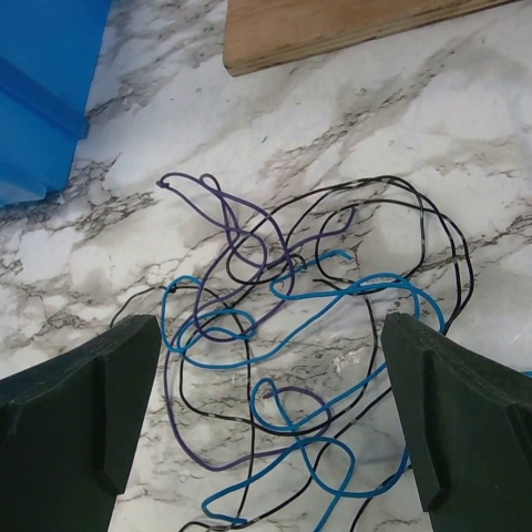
If the image were cropped to keep only x >= width / 2, would the part of the blue bin at (12, 61) be cut out? yes
Which side edge of the image is the blue bin at (12, 61) close to, left or right? left
